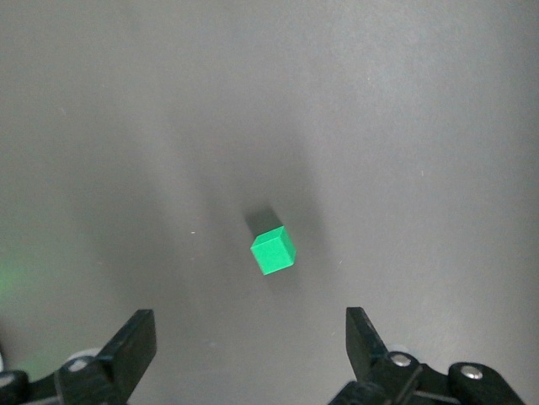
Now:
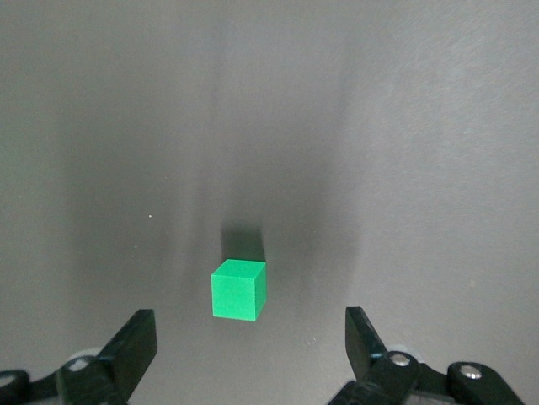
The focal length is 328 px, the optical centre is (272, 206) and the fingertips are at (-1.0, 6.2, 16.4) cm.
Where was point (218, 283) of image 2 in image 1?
[257, 251]
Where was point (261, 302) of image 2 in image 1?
[292, 249]
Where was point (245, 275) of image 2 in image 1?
[272, 237]
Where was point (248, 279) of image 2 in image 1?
[275, 239]
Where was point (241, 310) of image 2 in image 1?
[280, 261]
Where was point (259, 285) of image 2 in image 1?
[285, 239]
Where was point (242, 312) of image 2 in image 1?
[282, 263]
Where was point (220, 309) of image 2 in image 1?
[266, 267]
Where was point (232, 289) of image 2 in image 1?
[267, 251]
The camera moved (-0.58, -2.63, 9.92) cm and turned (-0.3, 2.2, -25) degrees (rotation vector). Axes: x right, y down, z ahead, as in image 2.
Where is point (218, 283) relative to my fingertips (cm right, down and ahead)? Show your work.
In image 1: (257, 251)
Lens distortion: small
Without the rotation = (257, 251) rotated by (0.3, -2.2, 25) degrees = (227, 236)
Disparity in y = 236 - 283 = -47 px
Pixels from centre = 236 - 206 = 30 px
Depth = (focal length * move down - pixels from centre * move ahead) / disparity = (328 * (-2.63) - 30 * 9.92) / (-47) = (-862.64 - 297.6) / (-47) = -1160.24 / (-47) = 24.7 cm
Right of the camera = (x - centre x) * depth / focal length = (218 - 272) * 24.7 / 328 = -4.1 cm
Down from the camera = (y - centre y) * depth / focal length = (283 - 206) * 24.7 / 328 = 5.8 cm
From the fingertips = (right, down, depth) - fingertips = (-4.1, 5.8, 24.7) - (-1.0, 6.2, 16.4) = (-3.1, -0.4, 8.3) cm
Is that point where the fingertips would close? no
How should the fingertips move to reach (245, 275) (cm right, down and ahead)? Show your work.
In image 1: (272, 237)
Lens distortion: small
Without the rotation = (272, 237) rotated by (0.3, -2.2, 25) degrees = (247, 230)
Disparity in y = 230 - 275 = -45 px
Pixels from centre = 230 - 206 = 24 px
Depth = (focal length * move down - pixels from centre * move ahead) / disparity = (328 * (-2.63) - 24 * 9.92) / (-45) = (-862.64 - 238.08) / (-45) = -1100.72 / (-45) = 24.5 cm
Right of the camera = (x - centre x) * depth / focal length = (245 - 272) * 24.5 / 328 = -2.0 cm
Down from the camera = (y - centre y) * depth / focal length = (275 - 206) * 24.5 / 328 = 5.2 cm
From the fingertips = (right, down, depth) - fingertips = (-2.0, 5.2, 24.5) - (-1.0, 6.2, 16.4) = (-1.0, -1.0, 8.1) cm
Is that point where the fingertips would close? no
